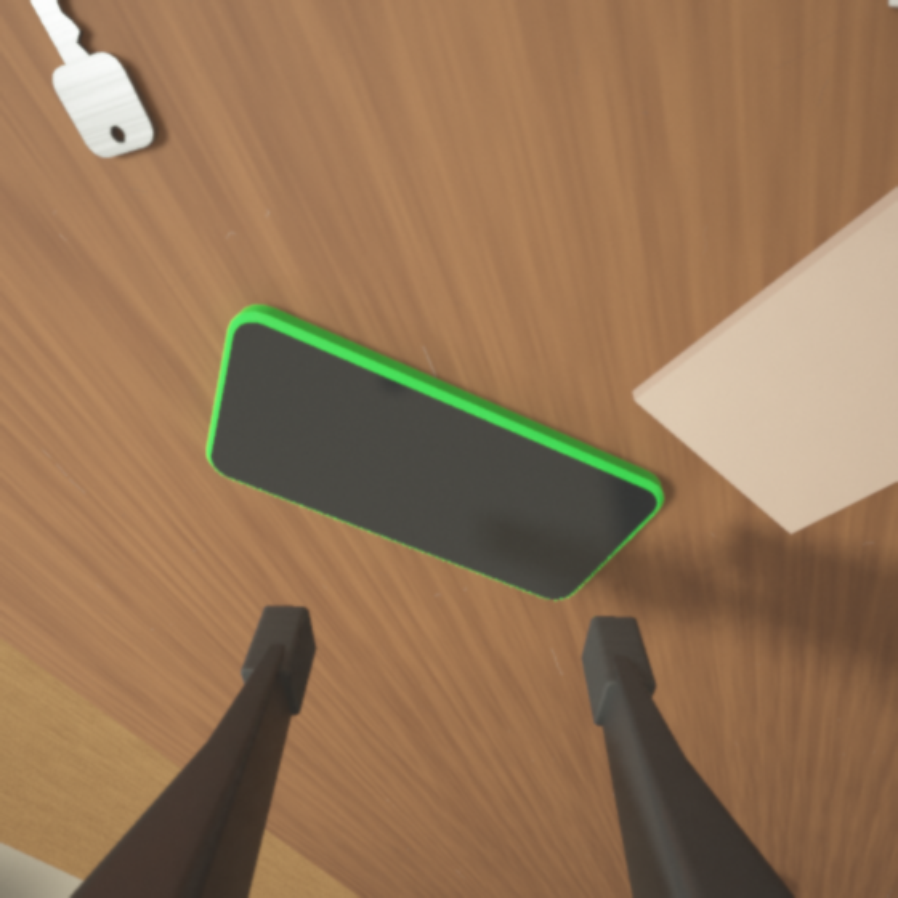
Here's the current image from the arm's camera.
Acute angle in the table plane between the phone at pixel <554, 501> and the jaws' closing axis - 22 deg
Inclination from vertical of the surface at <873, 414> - 90 deg
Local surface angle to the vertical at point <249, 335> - 90 deg
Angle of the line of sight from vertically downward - 39 deg
